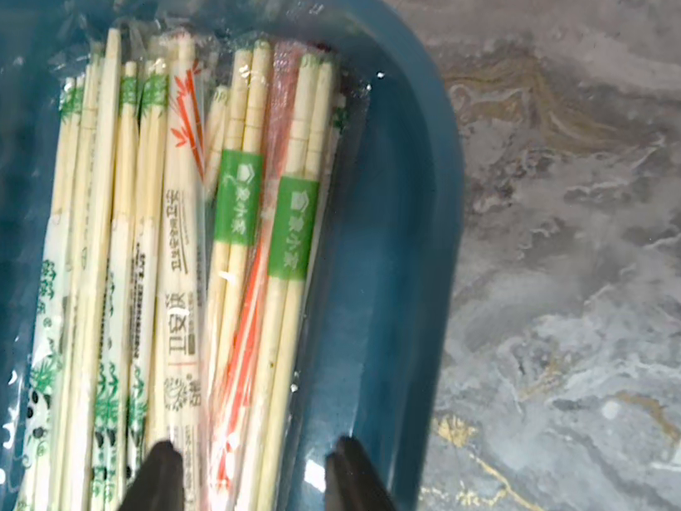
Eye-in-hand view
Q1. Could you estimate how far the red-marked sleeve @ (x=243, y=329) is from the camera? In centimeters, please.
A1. 17.5 centimeters.

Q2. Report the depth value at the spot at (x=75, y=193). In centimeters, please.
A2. 18.4 centimeters.

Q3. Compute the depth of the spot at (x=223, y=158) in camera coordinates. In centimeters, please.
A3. 17.1 centimeters.

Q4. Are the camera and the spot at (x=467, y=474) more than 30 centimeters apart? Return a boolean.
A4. False

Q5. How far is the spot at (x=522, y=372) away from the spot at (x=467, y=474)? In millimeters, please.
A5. 35 millimeters.

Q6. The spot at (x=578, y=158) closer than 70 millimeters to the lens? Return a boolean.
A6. False

